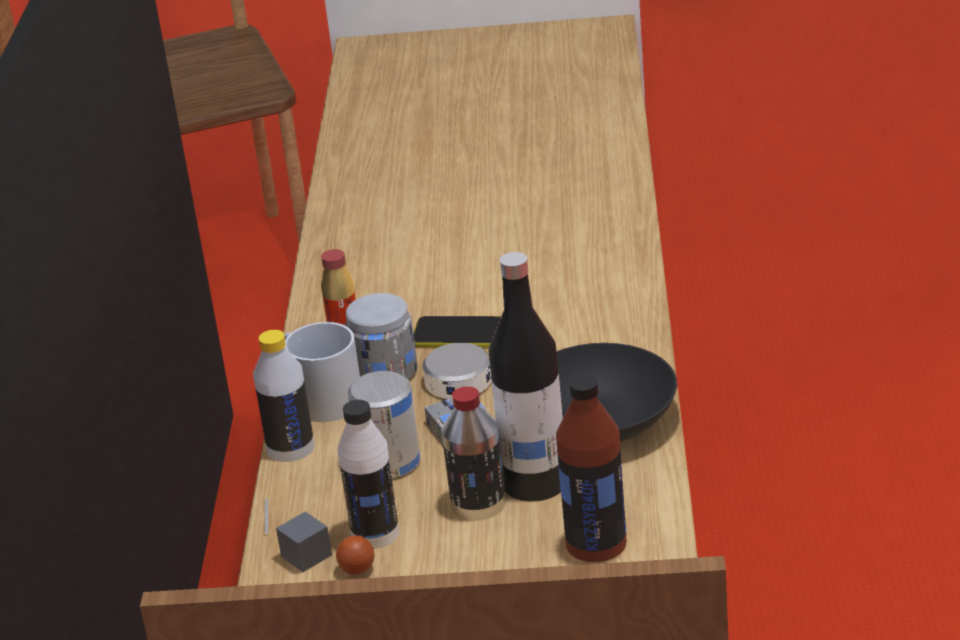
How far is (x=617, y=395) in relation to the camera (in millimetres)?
2534

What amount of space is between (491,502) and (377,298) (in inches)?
14.76

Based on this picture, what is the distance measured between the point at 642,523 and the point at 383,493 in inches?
11.52

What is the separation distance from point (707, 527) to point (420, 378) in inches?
42.65

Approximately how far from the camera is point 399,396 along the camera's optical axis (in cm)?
239.0

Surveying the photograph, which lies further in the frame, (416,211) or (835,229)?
(835,229)

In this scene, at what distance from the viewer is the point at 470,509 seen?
7.707 feet

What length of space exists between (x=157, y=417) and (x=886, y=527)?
1.24 m

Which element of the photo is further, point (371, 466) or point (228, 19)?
point (228, 19)

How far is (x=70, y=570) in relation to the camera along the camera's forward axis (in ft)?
8.99

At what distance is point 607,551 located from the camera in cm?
226.8

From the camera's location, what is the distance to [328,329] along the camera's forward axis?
2.58 metres

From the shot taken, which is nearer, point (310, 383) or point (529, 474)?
point (529, 474)

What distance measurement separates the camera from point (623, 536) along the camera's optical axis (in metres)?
2.28

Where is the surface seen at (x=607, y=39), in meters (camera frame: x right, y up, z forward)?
(0.211, 0.465, 3.434)

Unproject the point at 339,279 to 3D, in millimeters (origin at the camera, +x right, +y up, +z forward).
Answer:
(-179, 51, 2632)

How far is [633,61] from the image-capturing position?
3.35m

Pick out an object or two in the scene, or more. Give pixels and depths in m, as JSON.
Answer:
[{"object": "jar", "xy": [382, 334], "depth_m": 2.562}, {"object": "mug", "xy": [325, 366], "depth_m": 2.512}]
